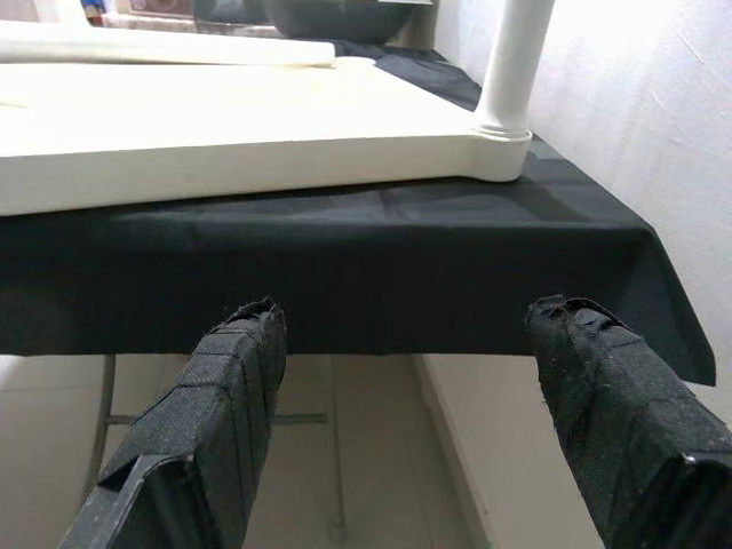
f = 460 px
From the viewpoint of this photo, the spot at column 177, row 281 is 280 mm away.
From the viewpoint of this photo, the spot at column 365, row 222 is 289 mm away.
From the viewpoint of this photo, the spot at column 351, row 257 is 288 mm away.
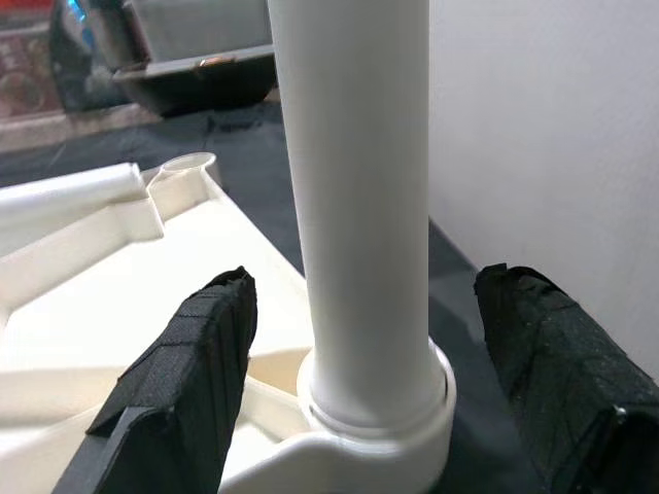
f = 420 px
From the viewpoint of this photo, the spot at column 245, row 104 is 827 mm away.
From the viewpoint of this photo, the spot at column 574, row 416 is 66 mm away.
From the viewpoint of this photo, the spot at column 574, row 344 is 69 mm away.
